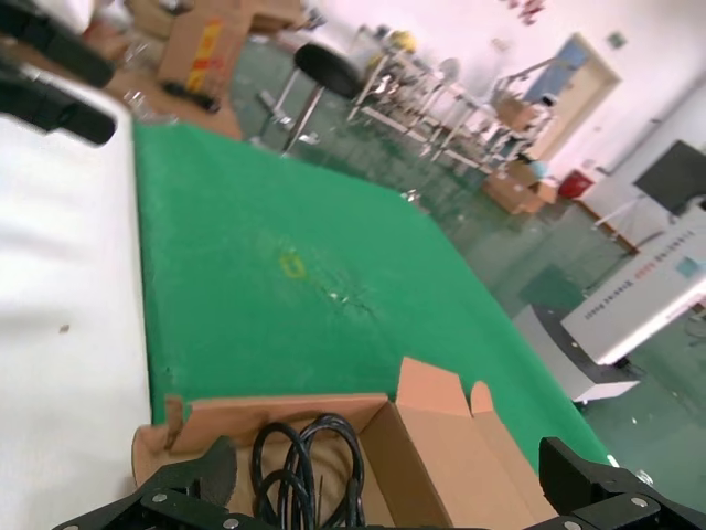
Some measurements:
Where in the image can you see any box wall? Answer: (437, 469)
